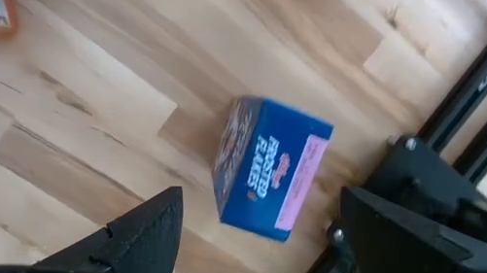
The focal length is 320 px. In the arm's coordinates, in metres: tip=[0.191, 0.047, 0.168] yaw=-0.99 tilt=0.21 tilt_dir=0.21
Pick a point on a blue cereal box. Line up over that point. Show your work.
Blue cereal box: pixel (275, 138)
Spot straight below the gripper: (247, 159)
Gap right in the image ≈ 0.015 m
Gap up in the image ≈ 0.012 m
Image right, in the arm's axes = (cos(yaw), sin(yaw)) = (cos(-0.99), sin(-0.99)) = (0.549, -0.836)
Image up, in the arm's axes = (-sin(yaw), cos(yaw)) = (0.836, 0.549)
Move = gap right × image right + gap up × image up = 0.015 × (0.549, -0.836) + 0.012 × (0.836, 0.549) = (0.018, -0.006) m
New position = tip + move = (0.191, 0.047) + (0.018, -0.006) = (0.209, 0.041) m
Length of the move = √(0.018² + (-0.006)²) = 0.019 m
Lined up before moving (within 0.02 m)? 0.019 < 0.02, so yes
